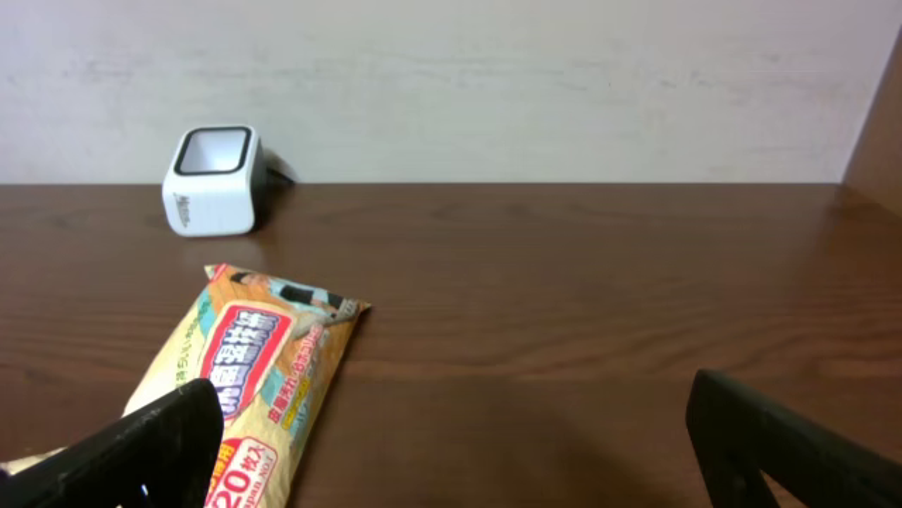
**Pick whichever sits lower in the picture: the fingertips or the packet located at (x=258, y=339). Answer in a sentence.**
The fingertips are lower in the picture.

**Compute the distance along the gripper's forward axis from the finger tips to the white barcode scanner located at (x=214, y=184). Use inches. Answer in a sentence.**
The fingertips would draw even with the white barcode scanner located at (x=214, y=184) after a forward move of 14.7 in.

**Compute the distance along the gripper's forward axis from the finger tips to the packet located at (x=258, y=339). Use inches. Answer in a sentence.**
The fingertips would draw even with the packet located at (x=258, y=339) after a forward move of 6.0 in.

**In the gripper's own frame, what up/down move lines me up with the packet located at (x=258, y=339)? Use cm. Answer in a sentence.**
The TCP, moving up or down in gripper coordinates to center on the packet located at (x=258, y=339), needs to go 8.9 cm down.

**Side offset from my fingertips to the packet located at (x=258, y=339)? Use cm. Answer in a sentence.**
The left/right gap between the gripper fingers and the packet located at (x=258, y=339) measures 11.3 cm to the left.

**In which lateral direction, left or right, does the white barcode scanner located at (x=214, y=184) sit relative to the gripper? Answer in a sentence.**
Compared with the jaws, the white barcode scanner located at (x=214, y=184) is off to the left.

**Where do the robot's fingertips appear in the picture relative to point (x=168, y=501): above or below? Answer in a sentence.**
The robot's fingertips appear above point (x=168, y=501) in the picture.

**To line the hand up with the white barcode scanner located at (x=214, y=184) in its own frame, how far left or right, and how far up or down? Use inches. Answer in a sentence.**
To line the gripper up with the white barcode scanner located at (x=214, y=184) in its own frame, it should move 9.3 in to the left and 2.3 in down.

